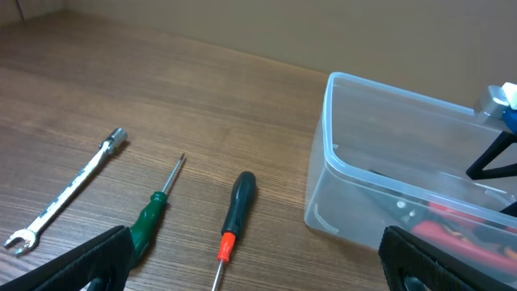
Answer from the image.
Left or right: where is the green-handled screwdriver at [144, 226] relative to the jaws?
Left.
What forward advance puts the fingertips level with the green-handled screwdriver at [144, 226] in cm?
9.7 cm.
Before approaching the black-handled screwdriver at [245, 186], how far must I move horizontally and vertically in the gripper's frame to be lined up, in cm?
1.4 cm left, 8.3 cm down.
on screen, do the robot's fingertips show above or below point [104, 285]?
Above.
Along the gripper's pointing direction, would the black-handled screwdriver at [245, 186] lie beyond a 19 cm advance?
No.
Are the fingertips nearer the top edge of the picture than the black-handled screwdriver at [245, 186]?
No.
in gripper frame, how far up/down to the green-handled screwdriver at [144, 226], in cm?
8.6 cm down.
